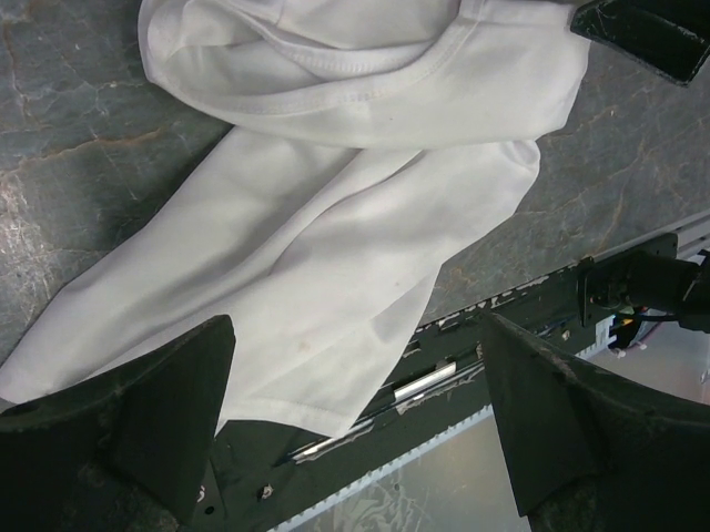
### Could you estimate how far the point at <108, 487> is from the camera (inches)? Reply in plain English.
The z-distance from the camera to the point at <108, 487> is 2.9 in.

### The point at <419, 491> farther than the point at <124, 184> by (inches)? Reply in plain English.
The depth of the point at <419, 491> exceeds that of the point at <124, 184> by 6.8 in.

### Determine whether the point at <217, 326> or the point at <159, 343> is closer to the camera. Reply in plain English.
Comparing how far the point at <217, 326> and the point at <159, 343> are from the camera, the nearer is the point at <217, 326>.

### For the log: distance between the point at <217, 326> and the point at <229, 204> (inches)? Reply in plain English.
As the crow flies, the point at <217, 326> to the point at <229, 204> is 5.6 in.

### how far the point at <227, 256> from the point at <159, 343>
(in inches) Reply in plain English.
The straight-line distance between the point at <227, 256> and the point at <159, 343> is 2.5 in.

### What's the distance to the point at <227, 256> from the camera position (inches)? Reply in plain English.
The point at <227, 256> has a depth from the camera of 10.3 in.

